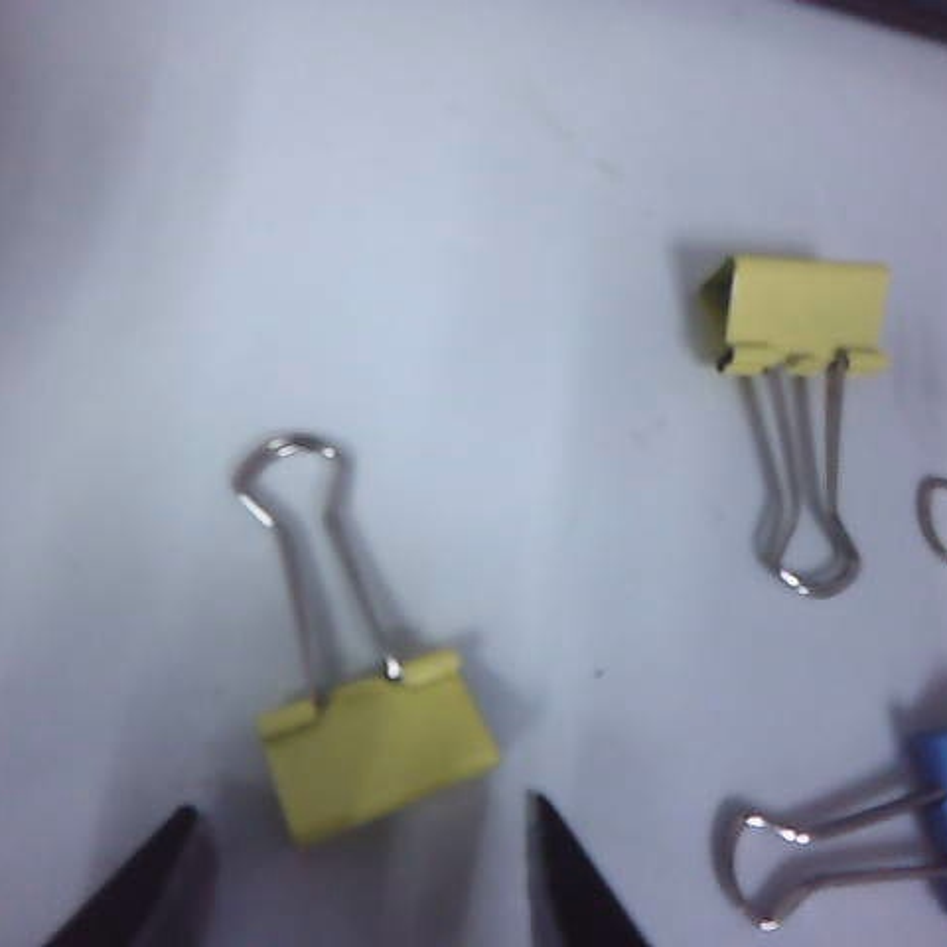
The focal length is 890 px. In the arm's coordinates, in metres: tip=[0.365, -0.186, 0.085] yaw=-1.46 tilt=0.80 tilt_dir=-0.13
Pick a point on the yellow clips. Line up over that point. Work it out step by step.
Yellow clips: pixel (379, 740)
Where the gripper would land: (360, 830)
Offset right in the image ≈ 0.002 m
Offset up in the image ≈ 0.010 m
Image right, in the arm's axes = (cos(yaw), sin(yaw)) = (cos(-1.46), sin(-1.46)) = (0.111, -0.994)
Image up, in the arm's axes = (-sin(yaw), cos(yaw)) = (0.994, 0.111)
Move = offset right * image right + offset up * image up = 0.002 * (0.111, -0.994) + 0.010 * (0.994, 0.111) = (0.010, -0.001) m
Target = tip + move = (0.365, -0.186) + (0.010, -0.001) = (0.375, -0.187) m
Distance to move = sqrt(0.010^2 + (-0.001)^2) = 0.010 m
Lined up to begin with (within 0.02 m)? 0.010 < 0.02, so yes
